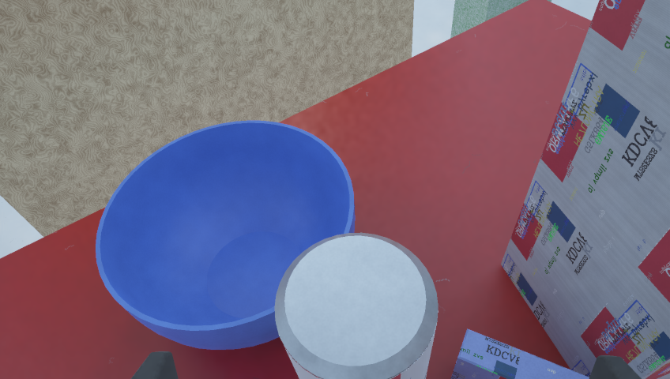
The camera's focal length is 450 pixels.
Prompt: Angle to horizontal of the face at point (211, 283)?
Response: 0 degrees

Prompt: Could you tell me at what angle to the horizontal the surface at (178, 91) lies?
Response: 90 degrees

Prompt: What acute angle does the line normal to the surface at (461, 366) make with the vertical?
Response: 90 degrees

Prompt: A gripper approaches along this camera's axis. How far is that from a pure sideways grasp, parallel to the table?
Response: 50 degrees

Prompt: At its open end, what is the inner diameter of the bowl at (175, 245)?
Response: 14 cm

